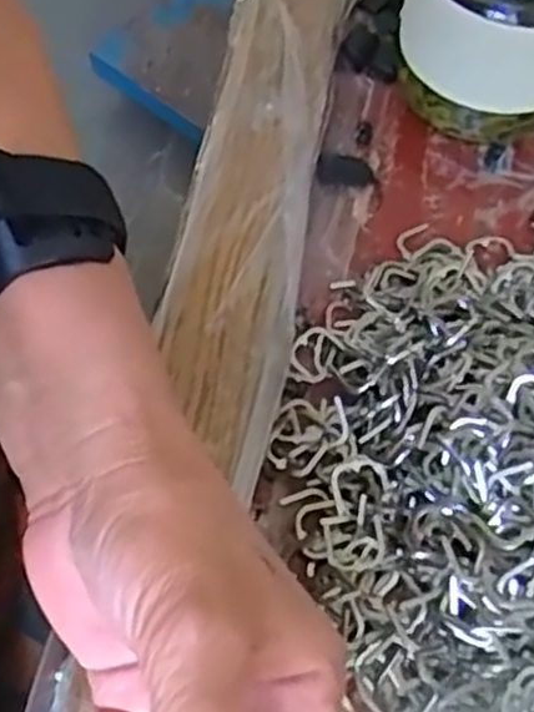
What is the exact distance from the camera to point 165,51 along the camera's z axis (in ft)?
4.235

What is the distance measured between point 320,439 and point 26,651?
0.188 meters

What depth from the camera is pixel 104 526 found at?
0.192 m

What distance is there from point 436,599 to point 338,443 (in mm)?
60

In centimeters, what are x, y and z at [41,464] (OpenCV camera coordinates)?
(-5.8, 2.8, 21.7)

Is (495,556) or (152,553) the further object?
(495,556)

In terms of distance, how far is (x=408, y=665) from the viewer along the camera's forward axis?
0.254 m

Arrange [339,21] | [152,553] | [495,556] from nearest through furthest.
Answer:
1. [152,553]
2. [495,556]
3. [339,21]

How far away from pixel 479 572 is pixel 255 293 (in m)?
0.119

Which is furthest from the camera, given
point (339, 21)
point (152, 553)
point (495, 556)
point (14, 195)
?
point (339, 21)

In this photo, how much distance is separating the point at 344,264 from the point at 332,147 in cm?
6.1

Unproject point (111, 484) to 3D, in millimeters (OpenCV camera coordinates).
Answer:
(-36, 29, 197)

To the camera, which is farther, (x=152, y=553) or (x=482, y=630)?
(x=482, y=630)

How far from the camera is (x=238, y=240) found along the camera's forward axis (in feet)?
1.036

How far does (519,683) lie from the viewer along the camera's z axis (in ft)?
0.788

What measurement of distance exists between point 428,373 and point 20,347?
130 mm

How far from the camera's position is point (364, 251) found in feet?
1.099

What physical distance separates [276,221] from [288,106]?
0.055 metres

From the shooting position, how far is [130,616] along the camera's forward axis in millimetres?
182

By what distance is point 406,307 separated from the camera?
0.305 metres

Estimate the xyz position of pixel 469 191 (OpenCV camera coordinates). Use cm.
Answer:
(8.2, -6.7, 35.1)

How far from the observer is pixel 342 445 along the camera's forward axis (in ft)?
0.950
